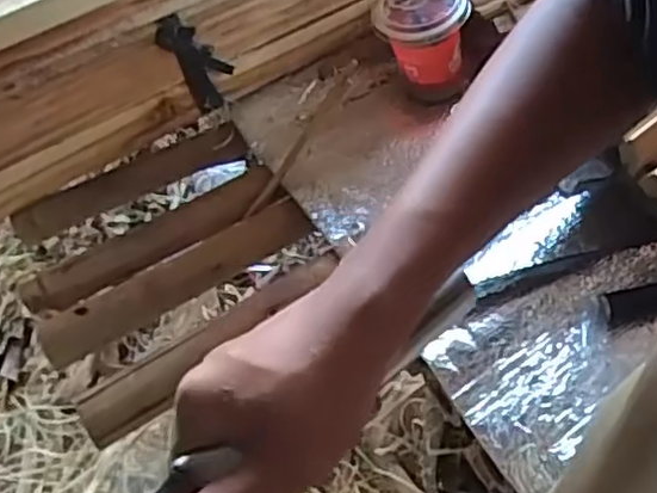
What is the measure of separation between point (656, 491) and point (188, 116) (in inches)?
22.05

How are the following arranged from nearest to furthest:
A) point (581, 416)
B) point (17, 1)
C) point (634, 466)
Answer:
point (634, 466) → point (581, 416) → point (17, 1)

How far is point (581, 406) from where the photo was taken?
1.809 feet

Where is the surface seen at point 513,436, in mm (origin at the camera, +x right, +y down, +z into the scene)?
(136, 133, 549)

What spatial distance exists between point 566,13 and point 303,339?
0.718ft

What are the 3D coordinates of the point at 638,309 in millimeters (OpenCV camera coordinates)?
(247, 49, 572)

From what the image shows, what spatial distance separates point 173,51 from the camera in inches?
27.68

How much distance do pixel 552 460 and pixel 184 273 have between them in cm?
34.3

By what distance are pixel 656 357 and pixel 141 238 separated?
477 mm

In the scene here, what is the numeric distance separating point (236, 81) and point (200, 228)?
0.15 meters

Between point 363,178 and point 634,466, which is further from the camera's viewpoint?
point 363,178

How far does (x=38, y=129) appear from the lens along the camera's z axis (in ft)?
2.25

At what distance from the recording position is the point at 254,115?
2.547ft

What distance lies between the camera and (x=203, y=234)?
0.73 metres

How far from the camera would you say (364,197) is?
2.265ft

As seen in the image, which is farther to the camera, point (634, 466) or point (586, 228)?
point (586, 228)

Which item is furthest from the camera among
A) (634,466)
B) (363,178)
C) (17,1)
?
(363,178)

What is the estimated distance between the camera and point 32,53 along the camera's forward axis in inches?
26.25

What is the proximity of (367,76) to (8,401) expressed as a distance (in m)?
0.74

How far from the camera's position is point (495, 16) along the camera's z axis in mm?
712

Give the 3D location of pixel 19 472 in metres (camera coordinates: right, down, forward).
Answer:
(-0.396, 0.283, 1.122)

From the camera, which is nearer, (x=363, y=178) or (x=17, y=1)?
(x=17, y=1)

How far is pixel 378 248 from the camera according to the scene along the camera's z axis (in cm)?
35.7
